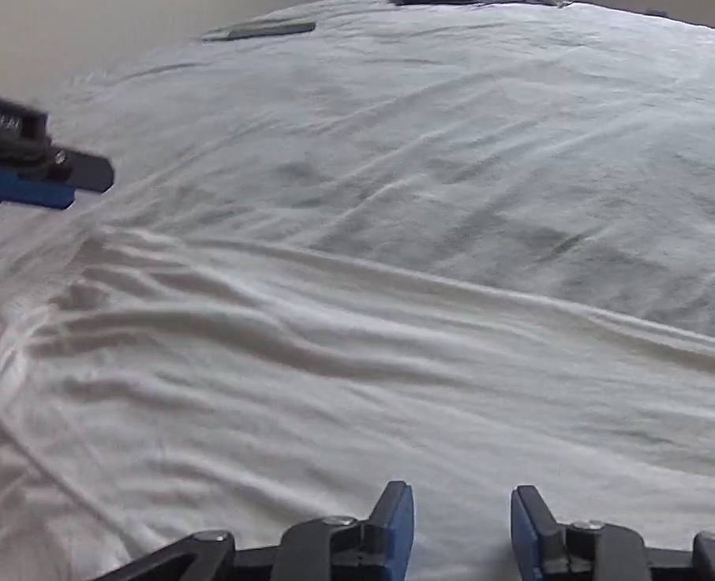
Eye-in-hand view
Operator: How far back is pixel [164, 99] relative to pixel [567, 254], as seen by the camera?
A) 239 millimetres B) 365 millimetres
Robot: B
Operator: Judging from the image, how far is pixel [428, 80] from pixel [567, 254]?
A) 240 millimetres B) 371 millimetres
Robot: B
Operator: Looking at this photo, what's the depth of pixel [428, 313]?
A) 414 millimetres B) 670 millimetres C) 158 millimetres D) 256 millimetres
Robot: D
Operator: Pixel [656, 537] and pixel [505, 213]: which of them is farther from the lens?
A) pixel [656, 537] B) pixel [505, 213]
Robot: B
